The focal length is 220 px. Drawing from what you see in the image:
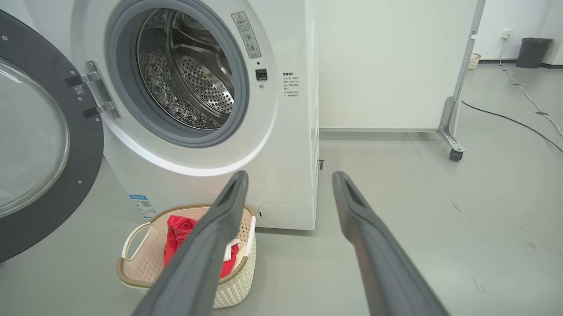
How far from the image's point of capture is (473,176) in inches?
31.62

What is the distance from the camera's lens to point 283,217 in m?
0.61

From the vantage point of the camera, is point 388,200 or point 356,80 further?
point 356,80

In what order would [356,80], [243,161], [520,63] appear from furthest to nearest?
[520,63] → [356,80] → [243,161]

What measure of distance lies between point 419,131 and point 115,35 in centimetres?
118.3

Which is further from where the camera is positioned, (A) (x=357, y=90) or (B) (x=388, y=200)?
(A) (x=357, y=90)

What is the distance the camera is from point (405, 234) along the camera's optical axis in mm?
618

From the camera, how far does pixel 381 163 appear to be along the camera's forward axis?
94.0 cm

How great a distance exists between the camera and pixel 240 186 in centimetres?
9.3

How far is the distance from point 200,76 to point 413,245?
2.953 feet

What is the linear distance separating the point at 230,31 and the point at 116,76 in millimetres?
295

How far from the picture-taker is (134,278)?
45.6 cm

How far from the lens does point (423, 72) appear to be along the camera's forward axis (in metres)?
0.88

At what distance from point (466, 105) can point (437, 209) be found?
113.5cm

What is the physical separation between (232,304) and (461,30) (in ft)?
3.79

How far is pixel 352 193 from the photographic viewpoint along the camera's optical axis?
0.09 metres

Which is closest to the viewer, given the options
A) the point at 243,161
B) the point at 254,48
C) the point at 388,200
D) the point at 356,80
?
the point at 254,48

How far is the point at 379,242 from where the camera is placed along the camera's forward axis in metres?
0.07

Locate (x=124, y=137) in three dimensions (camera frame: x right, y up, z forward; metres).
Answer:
(-0.412, 0.053, 0.560)

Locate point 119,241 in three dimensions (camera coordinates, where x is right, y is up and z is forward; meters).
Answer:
(-0.534, -0.279, 0.700)

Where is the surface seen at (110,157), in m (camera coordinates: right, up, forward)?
(-0.482, -0.001, 0.599)

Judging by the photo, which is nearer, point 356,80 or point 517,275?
point 517,275

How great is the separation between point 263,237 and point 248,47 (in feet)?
1.69
